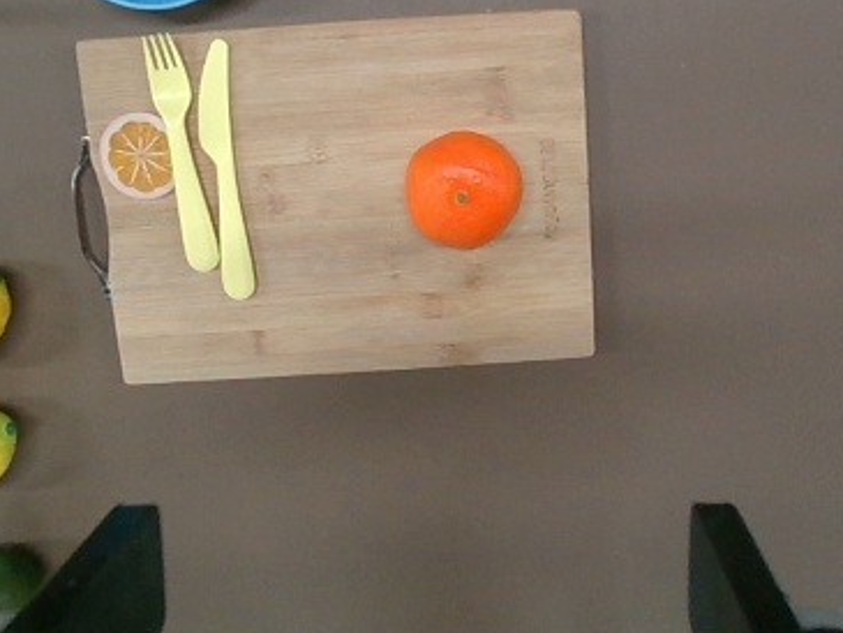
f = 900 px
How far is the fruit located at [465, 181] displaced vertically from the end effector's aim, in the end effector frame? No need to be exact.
0.03m up
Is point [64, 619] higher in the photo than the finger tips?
no
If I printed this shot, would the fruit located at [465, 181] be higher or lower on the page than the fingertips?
higher
